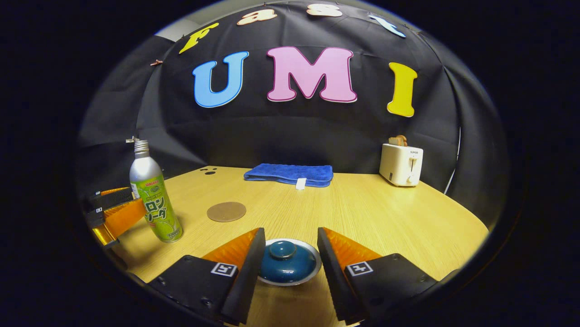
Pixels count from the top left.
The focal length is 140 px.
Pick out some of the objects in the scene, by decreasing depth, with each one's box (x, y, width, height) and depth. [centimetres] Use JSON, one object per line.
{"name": "blue towel", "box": [244, 164, 89, 23], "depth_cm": 57.1}
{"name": "blue letter", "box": [193, 51, 56, 57], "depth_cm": 52.4}
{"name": "pink letter", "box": [267, 46, 90, 57], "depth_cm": 43.4}
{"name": "white toaster", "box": [379, 144, 44, 42], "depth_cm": 42.3}
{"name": "round brown coaster", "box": [207, 202, 39, 20], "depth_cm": 31.7}
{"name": "blue lidded bowl", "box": [258, 238, 63, 48], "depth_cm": 9.7}

